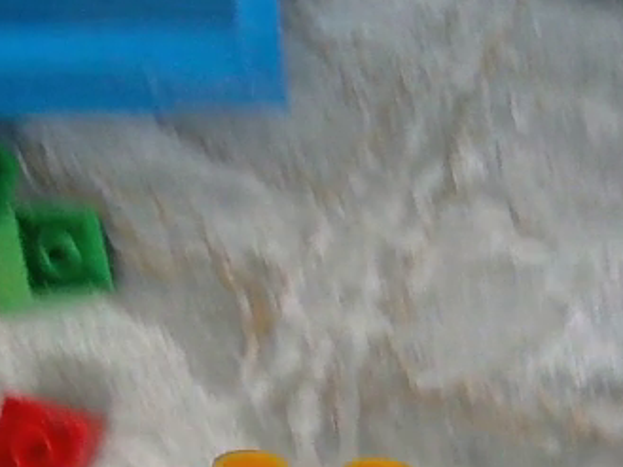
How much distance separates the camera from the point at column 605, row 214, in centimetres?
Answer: ~26.8 cm
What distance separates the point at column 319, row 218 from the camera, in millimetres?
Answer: ~271 mm
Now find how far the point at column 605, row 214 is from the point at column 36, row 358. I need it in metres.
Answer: ~0.211 m
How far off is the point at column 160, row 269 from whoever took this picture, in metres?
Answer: ~0.269 m
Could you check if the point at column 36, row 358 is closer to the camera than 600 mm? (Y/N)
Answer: Y
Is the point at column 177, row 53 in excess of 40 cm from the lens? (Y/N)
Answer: N
